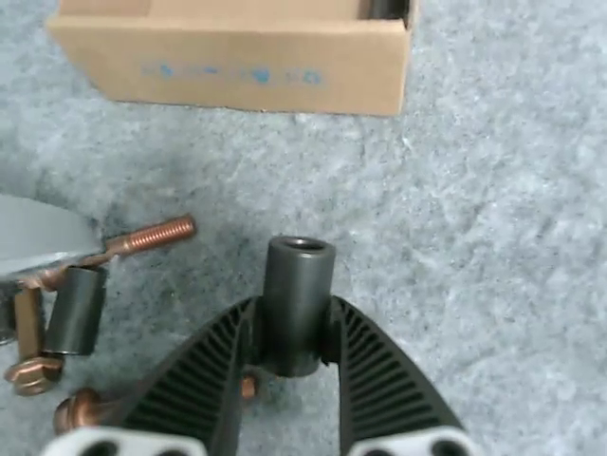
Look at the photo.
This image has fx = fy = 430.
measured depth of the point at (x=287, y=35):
16.1 cm
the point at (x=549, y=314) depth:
15.7 cm
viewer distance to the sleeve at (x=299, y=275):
11.7 cm
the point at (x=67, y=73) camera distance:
23.7 cm
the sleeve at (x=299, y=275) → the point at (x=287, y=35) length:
9.6 cm
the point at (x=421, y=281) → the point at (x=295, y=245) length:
6.3 cm
